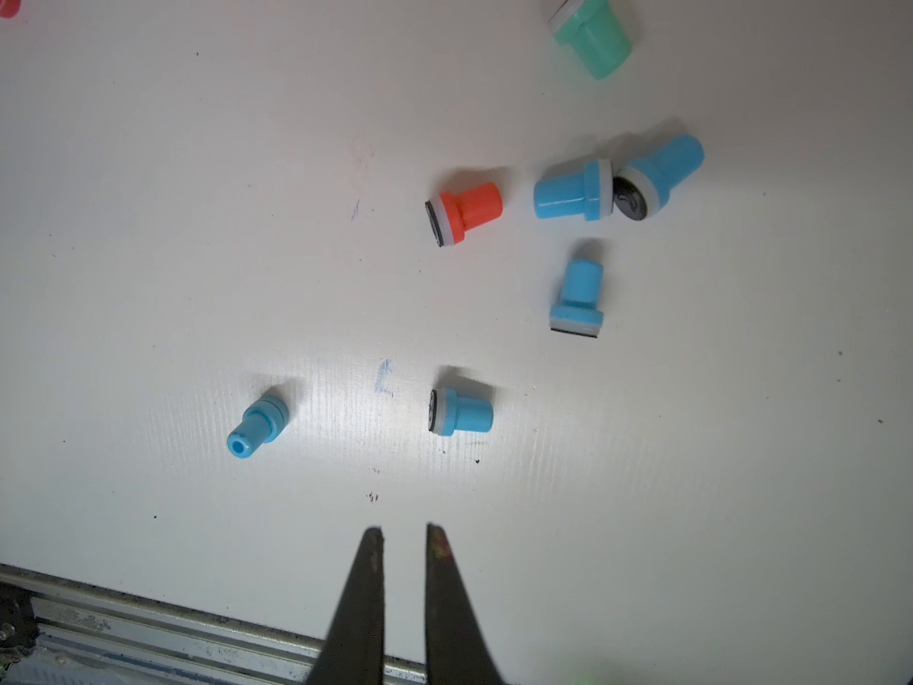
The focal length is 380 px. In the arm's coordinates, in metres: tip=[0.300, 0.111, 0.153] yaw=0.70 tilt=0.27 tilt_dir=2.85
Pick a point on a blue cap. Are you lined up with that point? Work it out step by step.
Blue cap: pixel (580, 193)
Where the gripper would land: (442, 367)
Gap right in the image ≈ 0.064 m
Gap up in the image ≈ 0.091 m
Image right, in the arm's axes = (cos(yaw), sin(yaw)) = (cos(0.70), sin(0.70)) = (0.765, 0.644)
Image up, in the arm's axes = (-sin(yaw), cos(yaw)) = (-0.644, 0.765)
Move = gap right × image right + gap up × image up = 0.064 × (0.765, 0.644) + 0.091 × (-0.644, 0.765) = (-0.010, 0.111) m
Target = tip + move = (0.300, 0.111) + (-0.010, 0.111) = (0.290, 0.222) m
Distance to move = √((-0.010)² + 0.111²) = 0.111 m
Lined up (within 0.02 m)? 0.111 ≥ 0.02, so no
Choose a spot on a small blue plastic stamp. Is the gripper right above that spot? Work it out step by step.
Small blue plastic stamp: pixel (264, 422)
Where the gripper would land: (442, 367)
Gap right in the image ≈ -0.111 m
Gap up in the image ≈ -0.034 m
Image right, in the arm's axes = (cos(yaw), sin(yaw)) = (cos(0.70), sin(0.70)) = (0.765, 0.644)
Image up, in the arm's axes = (-sin(yaw), cos(yaw)) = (-0.644, 0.765)
Move = gap right × image right + gap up × image up = -0.111 × (0.765, 0.644) + (-0.034) × (-0.644, 0.765) = (-0.063, -0.097) m
Target = tip + move = (0.300, 0.111) + (-0.063, -0.097) = (0.237, 0.014) m
Distance to move = √((-0.063)² + (-0.097)²) = 0.116 m
Lined up (within 0.02 m)? 0.116 ≥ 0.02, so no
